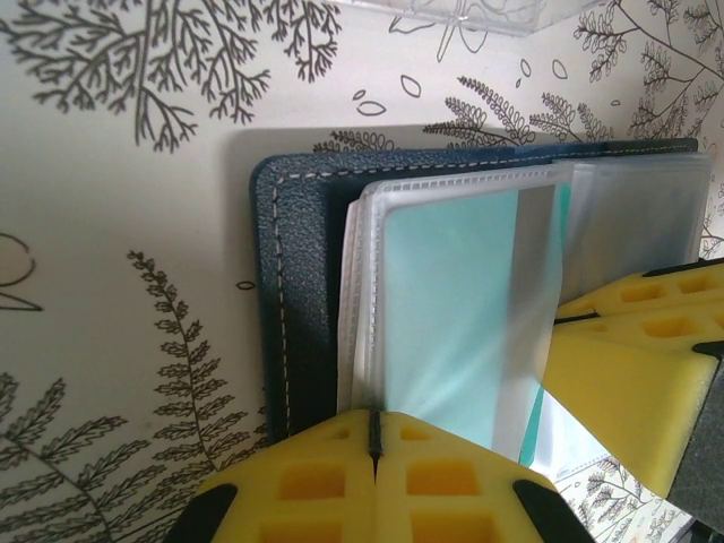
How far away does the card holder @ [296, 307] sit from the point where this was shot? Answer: 8.0 centimeters
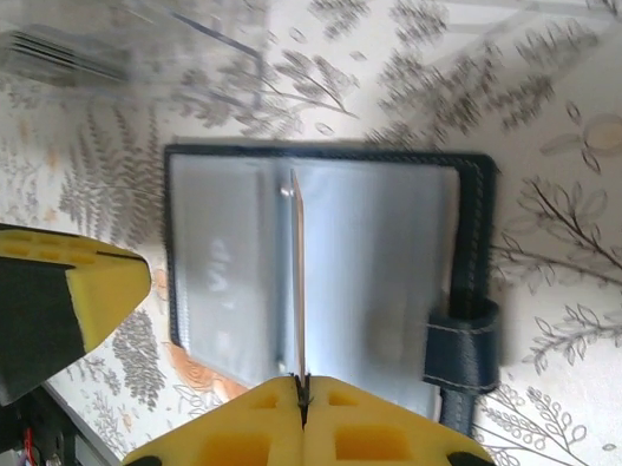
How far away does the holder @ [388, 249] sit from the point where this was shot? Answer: 14.3 centimeters
